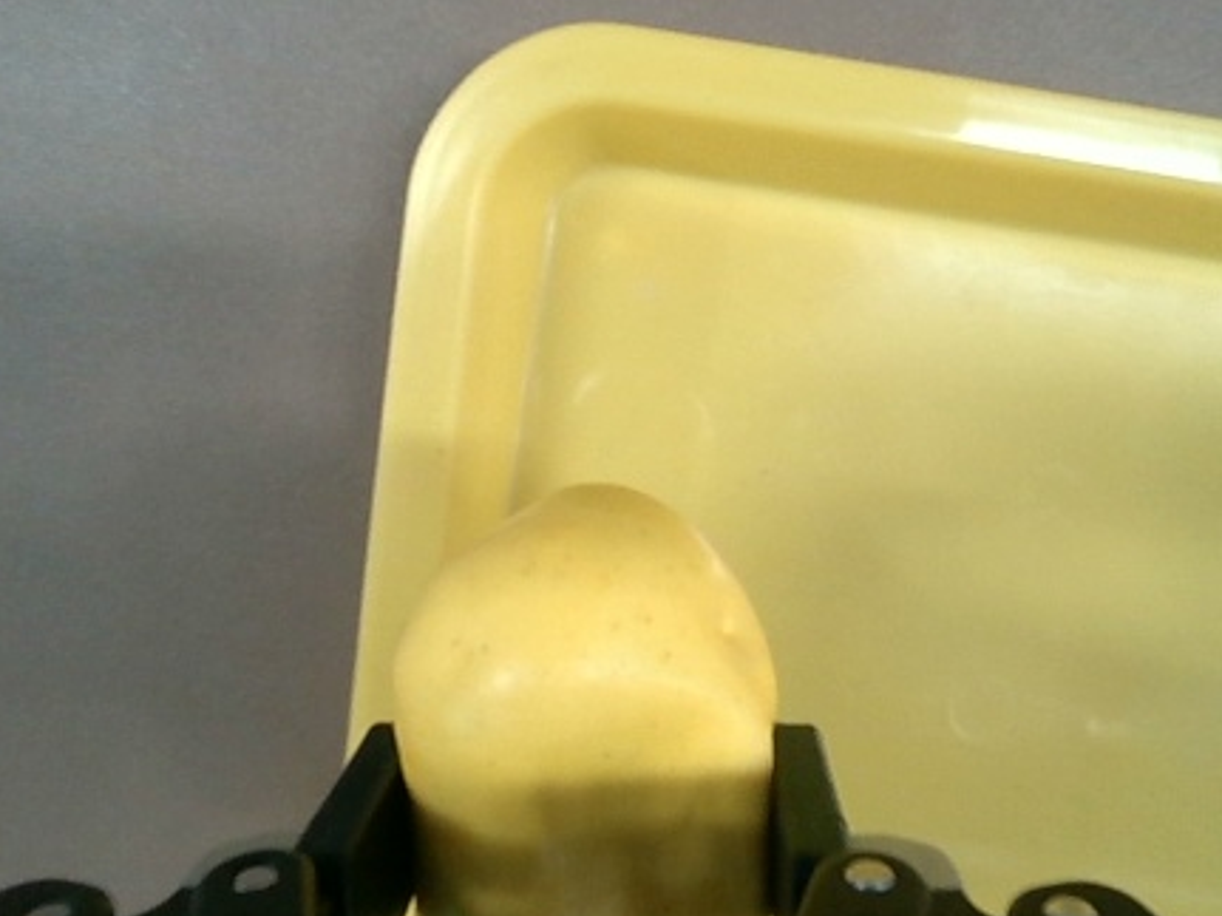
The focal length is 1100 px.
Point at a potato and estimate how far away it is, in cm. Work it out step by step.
Location: (585, 716)
Edges: (406, 784), (769, 784)
Span in the image = 769 - 406 = 363 px
True span ≈ 4.3 cm
Depth = focal length · true span / span in the image = 1100 · 4.3 / 363 = 13.0 cm
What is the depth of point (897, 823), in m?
0.251
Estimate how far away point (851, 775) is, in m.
0.249
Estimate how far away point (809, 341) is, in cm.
23.7
